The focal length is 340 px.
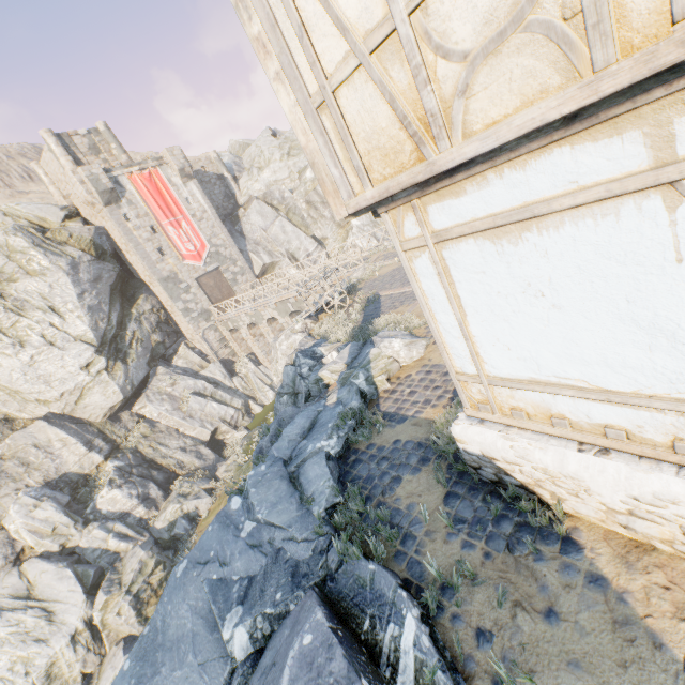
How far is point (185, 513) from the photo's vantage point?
69.7 feet

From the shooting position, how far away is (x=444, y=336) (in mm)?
4113

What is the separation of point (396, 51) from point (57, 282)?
30.1m

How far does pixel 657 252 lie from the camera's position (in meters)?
2.24

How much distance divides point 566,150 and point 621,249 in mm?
781

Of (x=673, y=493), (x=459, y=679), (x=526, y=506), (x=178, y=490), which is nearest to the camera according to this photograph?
(x=673, y=493)

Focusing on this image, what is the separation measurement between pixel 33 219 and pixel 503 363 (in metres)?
35.9

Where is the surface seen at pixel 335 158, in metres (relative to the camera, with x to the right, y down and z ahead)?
(-0.07, -1.80, 3.37)

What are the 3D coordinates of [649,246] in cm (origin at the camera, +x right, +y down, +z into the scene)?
(202, -63, 226)

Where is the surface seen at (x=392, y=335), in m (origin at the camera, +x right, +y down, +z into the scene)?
(1.37, -0.19, 9.45)

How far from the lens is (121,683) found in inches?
187

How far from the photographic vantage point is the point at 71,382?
24.0 metres

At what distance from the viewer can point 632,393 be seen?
9.57 feet

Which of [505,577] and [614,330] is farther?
[505,577]

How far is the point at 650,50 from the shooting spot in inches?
63.9

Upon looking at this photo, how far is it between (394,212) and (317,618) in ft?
13.3

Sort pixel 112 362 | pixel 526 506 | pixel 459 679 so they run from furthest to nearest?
pixel 112 362 → pixel 526 506 → pixel 459 679

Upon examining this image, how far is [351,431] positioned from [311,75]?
5.84 m

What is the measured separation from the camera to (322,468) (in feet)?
20.6

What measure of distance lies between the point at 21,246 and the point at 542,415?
32597 millimetres

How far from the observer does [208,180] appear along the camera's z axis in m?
37.0

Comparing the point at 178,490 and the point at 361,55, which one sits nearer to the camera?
the point at 361,55

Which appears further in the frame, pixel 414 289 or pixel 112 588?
pixel 112 588
